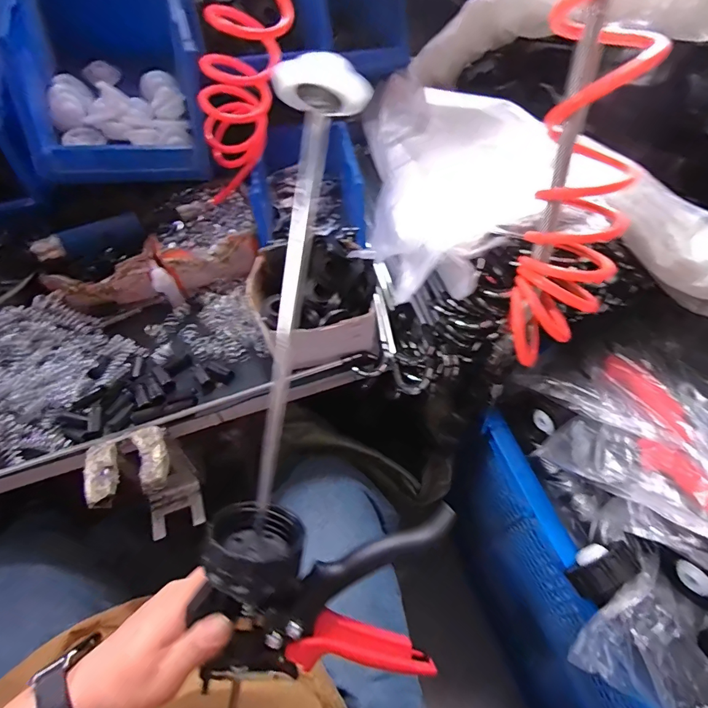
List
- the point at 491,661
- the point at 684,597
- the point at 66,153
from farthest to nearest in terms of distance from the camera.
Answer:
the point at 491,661 > the point at 66,153 > the point at 684,597

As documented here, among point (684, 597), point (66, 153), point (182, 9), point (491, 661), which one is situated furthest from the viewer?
point (491, 661)

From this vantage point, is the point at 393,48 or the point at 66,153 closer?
the point at 66,153

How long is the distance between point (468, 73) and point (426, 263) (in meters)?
0.365

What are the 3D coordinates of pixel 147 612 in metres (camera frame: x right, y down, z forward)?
(-0.151, 0.189, 0.296)

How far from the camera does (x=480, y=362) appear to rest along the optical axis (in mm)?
507

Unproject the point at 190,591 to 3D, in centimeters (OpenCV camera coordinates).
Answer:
(-11.7, 16.9, 28.9)

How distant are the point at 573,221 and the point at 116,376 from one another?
52.8 centimetres

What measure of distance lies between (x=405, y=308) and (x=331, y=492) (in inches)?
10.14

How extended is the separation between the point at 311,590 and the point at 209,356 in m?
0.316

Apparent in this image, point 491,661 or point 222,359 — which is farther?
point 491,661

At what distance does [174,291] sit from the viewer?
0.537 meters

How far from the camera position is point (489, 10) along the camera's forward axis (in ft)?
1.676

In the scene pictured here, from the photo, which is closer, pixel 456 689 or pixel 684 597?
pixel 684 597

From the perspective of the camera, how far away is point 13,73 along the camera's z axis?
44.8 centimetres

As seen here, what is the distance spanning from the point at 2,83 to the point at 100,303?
262mm

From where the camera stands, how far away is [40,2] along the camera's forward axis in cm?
55.9

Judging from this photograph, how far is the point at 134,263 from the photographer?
521 millimetres

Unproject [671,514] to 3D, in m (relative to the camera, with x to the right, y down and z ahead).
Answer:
(0.290, 0.147, 0.370)

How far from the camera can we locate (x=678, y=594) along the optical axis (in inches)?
16.34

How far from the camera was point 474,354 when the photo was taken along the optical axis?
0.506 m

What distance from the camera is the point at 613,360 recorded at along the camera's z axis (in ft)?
1.613

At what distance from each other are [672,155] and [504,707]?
2.995 feet
